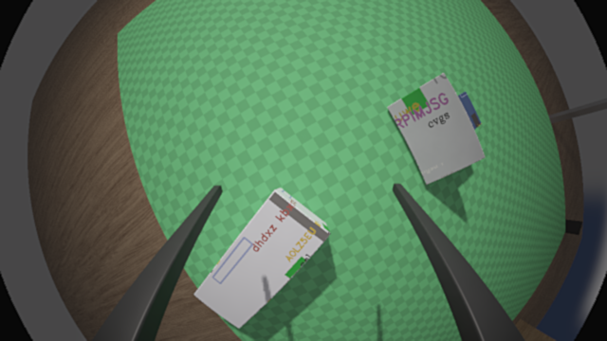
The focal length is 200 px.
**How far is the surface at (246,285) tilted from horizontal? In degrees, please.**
0°

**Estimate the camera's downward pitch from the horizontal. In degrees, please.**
87°

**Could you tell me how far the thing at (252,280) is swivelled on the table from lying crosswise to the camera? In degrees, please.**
51°

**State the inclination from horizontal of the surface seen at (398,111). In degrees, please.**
42°

